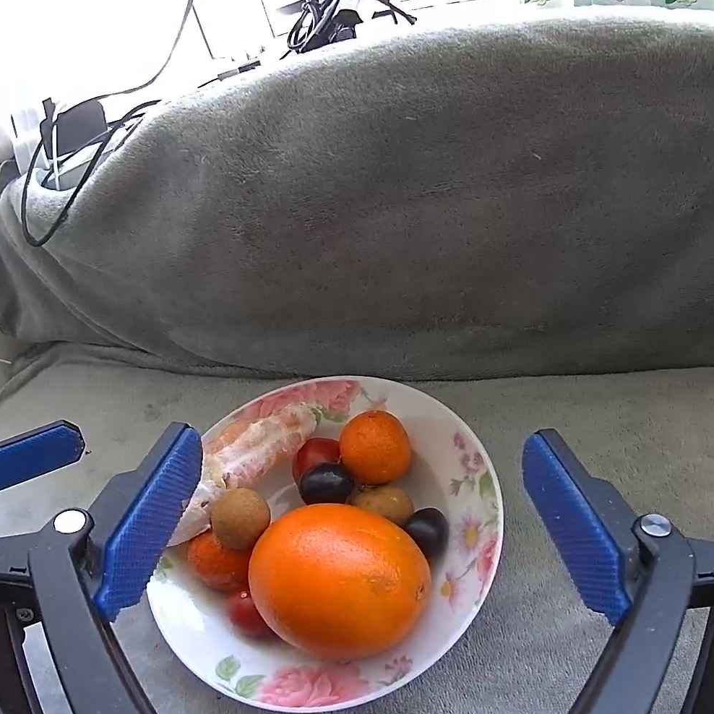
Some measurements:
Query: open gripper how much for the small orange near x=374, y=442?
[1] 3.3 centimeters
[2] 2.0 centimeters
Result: [1] 3.3 centimeters
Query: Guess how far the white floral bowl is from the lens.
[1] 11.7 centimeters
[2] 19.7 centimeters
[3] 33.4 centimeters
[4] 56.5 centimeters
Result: [2] 19.7 centimeters
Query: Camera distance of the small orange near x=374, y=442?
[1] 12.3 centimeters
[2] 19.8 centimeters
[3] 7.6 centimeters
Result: [2] 19.8 centimeters
